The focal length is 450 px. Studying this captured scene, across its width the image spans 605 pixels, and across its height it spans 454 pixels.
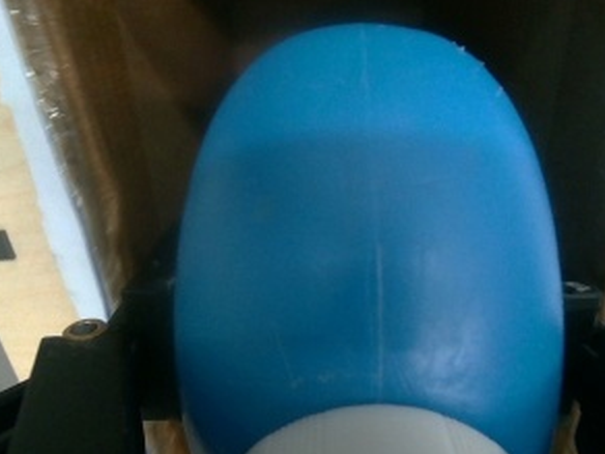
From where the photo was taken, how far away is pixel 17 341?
0.318m

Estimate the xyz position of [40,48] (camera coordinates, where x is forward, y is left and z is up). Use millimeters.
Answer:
(68, 40, 27)

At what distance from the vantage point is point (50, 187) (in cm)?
26.0

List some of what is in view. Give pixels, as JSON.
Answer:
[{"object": "blue bottle", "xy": [369, 239]}]

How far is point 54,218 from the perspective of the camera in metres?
0.270

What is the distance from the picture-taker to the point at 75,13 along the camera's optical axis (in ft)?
0.245

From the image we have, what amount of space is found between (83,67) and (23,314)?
29.2cm

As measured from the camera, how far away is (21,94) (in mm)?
238

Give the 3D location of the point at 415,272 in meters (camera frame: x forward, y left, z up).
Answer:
(0.062, -0.015, -0.006)

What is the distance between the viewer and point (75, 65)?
74 mm

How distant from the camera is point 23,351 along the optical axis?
32.1 centimetres

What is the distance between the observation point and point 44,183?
25.8 cm
